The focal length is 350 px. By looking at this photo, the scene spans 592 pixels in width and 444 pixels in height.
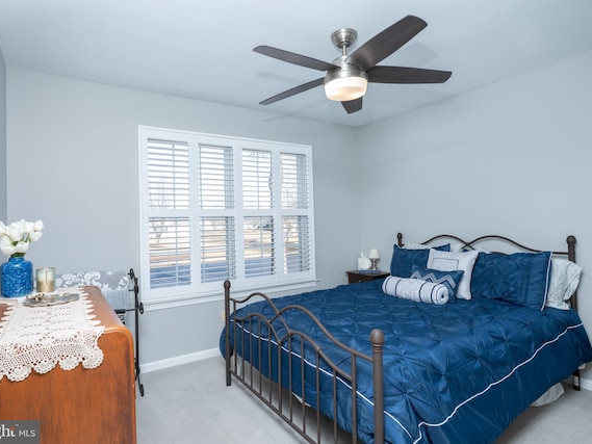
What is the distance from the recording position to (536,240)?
3075mm

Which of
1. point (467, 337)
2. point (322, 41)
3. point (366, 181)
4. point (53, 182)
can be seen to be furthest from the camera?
point (366, 181)

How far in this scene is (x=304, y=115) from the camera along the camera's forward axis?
428cm

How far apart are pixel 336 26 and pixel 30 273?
2.34m

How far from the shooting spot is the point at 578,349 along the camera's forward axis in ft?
8.51

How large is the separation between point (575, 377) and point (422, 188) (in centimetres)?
217

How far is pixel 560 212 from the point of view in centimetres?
292

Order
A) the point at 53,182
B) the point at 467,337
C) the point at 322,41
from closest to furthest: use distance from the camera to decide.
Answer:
the point at 467,337
the point at 322,41
the point at 53,182

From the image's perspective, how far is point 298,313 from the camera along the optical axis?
260 centimetres

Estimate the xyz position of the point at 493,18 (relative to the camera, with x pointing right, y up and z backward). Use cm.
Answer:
(128, 132, -229)

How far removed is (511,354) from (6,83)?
413 centimetres

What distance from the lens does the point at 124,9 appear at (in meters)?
2.15

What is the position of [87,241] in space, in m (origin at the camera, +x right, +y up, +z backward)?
(-1.83, -0.17, -3.14)

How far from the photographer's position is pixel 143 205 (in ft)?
11.0

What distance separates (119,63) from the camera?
284 centimetres

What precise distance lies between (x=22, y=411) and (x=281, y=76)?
2.84m

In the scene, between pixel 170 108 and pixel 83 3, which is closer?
pixel 83 3

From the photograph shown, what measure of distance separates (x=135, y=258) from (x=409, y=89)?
3.10 meters

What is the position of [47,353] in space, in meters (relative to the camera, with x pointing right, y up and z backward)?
(-0.77, -0.41, -1.11)

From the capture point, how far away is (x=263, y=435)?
2.28 m

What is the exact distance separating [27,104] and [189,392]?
8.84 feet
